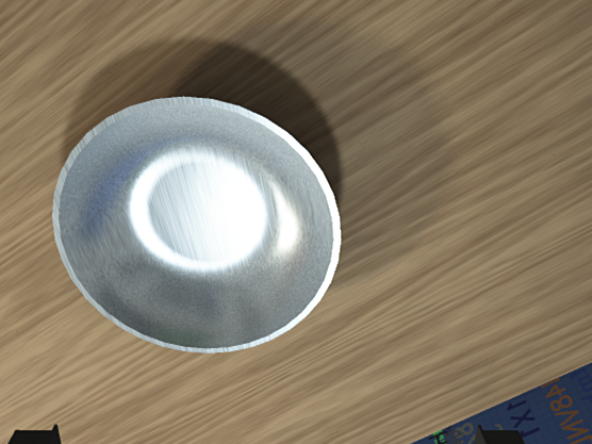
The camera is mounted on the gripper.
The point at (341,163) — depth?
29.8 cm or so.
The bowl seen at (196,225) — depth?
31.0 cm or so.
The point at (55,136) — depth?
29.4 cm or so.
